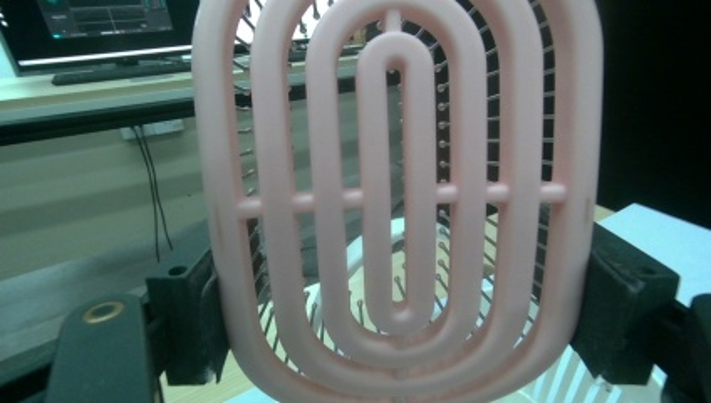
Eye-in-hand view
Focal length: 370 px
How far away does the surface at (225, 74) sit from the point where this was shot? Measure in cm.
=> Approx. 6.8 cm.
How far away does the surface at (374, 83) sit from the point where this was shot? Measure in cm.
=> Approx. 6.6 cm.
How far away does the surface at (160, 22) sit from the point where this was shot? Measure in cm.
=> Approx. 131.7 cm.
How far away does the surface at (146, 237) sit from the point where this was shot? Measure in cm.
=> Approx. 123.0 cm.
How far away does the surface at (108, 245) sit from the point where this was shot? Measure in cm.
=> Approx. 118.0 cm.
